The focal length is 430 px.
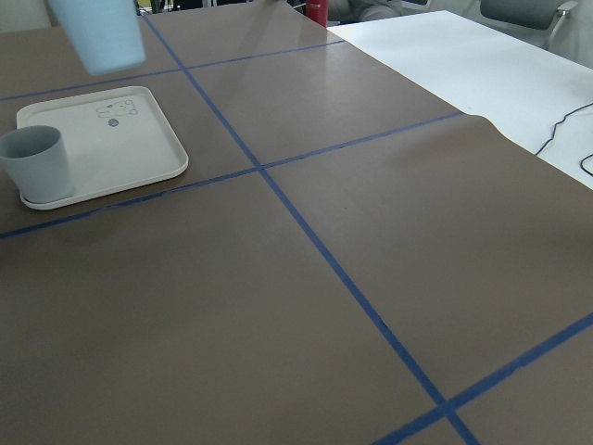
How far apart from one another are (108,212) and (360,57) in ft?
2.191

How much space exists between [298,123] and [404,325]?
42.3 centimetres

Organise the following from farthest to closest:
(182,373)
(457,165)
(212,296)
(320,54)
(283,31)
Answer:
(283,31) → (320,54) → (457,165) → (212,296) → (182,373)

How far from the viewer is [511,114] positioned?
995 mm

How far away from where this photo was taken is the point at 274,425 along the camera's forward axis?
1.166 feet

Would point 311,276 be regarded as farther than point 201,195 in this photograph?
No

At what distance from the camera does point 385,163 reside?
647mm

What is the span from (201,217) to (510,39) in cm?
129.3

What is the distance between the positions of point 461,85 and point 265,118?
0.621 metres

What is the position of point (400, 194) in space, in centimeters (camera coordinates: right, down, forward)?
(14.2, -3.7, 59.2)

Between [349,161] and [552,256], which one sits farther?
[349,161]

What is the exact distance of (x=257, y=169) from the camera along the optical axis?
2.074 ft

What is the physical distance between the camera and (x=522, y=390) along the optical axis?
38.1 cm

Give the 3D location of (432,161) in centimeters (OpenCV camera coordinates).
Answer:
(20.5, -9.0, 65.2)

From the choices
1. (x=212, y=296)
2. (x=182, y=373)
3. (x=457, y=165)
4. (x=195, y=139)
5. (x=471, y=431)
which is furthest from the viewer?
(x=195, y=139)

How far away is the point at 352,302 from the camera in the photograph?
17.79 inches

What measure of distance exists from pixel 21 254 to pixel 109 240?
0.098m

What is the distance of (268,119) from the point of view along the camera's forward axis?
0.746 meters

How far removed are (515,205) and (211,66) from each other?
663 millimetres

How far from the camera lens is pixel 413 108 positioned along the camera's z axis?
785 millimetres

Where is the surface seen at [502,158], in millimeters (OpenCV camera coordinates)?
(316, -96, 661)

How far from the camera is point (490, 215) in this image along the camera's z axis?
56.0cm

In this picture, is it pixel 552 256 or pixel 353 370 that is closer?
pixel 353 370
